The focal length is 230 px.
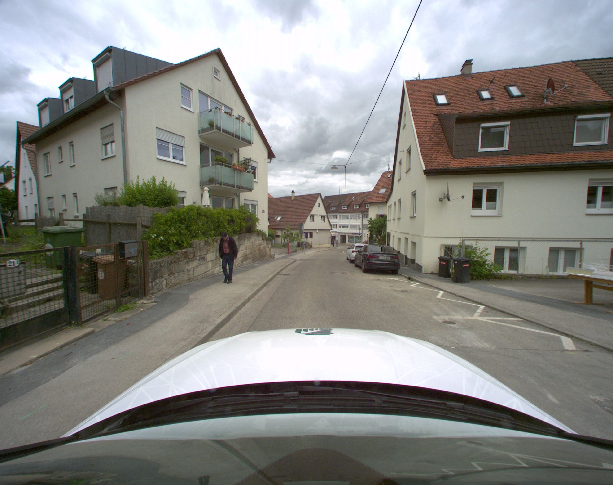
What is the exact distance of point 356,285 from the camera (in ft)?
26.5

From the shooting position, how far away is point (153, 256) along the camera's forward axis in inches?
230

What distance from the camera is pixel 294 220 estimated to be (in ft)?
136

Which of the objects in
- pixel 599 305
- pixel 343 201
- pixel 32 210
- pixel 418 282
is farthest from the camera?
pixel 343 201

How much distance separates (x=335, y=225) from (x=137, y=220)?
65043mm

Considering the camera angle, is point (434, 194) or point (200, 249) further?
point (434, 194)

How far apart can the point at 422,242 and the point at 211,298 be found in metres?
9.57

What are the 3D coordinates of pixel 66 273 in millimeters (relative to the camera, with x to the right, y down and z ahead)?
(-3703, 487, 3471)

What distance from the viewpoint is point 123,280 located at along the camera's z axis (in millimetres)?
5097

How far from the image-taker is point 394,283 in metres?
8.52

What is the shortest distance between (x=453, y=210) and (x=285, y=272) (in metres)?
8.45

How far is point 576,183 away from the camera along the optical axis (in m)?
9.63

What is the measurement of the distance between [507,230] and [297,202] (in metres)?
36.8

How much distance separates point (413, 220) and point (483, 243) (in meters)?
3.44

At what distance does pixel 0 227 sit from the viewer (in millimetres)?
9324

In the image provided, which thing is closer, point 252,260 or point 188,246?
point 188,246

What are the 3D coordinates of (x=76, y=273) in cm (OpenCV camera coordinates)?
(-363, 49, 355)

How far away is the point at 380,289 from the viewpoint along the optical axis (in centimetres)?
758

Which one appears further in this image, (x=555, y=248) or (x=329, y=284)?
(x=555, y=248)

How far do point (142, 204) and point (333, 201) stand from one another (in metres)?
69.0

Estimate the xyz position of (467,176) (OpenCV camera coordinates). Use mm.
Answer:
(7097, -2879, 10402)

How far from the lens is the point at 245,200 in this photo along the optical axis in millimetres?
15825

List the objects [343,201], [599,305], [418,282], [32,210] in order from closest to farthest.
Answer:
[599,305] → [418,282] → [32,210] → [343,201]
